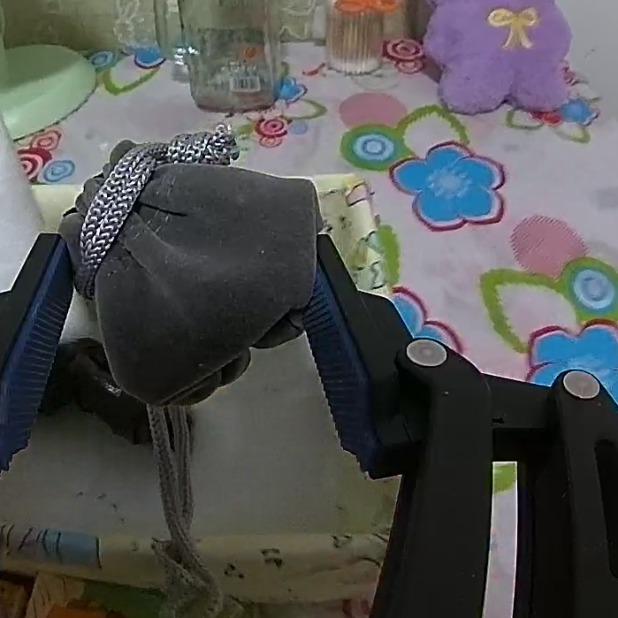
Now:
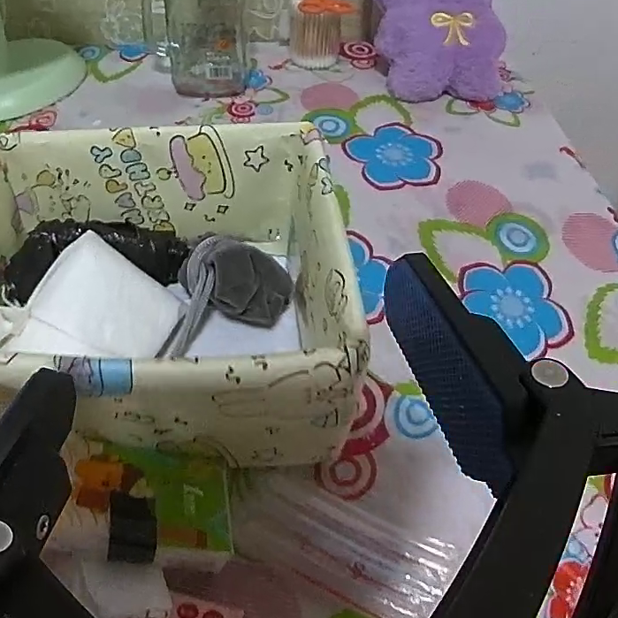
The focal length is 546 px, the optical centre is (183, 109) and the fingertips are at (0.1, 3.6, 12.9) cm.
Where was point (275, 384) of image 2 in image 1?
[302, 574]
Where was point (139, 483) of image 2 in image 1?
out of view
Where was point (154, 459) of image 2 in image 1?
[147, 606]
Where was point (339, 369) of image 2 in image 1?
[380, 561]
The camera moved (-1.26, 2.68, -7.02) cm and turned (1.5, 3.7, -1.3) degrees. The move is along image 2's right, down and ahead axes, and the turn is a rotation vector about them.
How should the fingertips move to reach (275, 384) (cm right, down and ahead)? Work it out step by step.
Same point in image 1: (302, 574)
Lens distortion: too large to triangulate
Estimated depth ≈ 16.5 cm
Right of the camera ≈ 3.1 cm
Down from the camera ≈ 9.2 cm
From the fingertips = (right, down, depth) − fingertips = (3.1, 9.2, 16.5) − (0.1, 3.6, 12.9) = (3.0, 5.6, 3.6) cm
Between the fingers? no
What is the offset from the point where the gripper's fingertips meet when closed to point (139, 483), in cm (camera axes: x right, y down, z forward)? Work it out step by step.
Same point in image 1: out of view, so can't triangulate
Estimated depth ≈ 17.8 cm
Right of the camera ≈ -1.7 cm
Down from the camera ≈ 14.7 cm
From the fingertips = (right, down, depth) − fingertips = (-1.7, 14.7, 17.8) − (0.1, 3.6, 12.9) = (-1.8, 11.1, 4.9) cm
Between the fingers? no
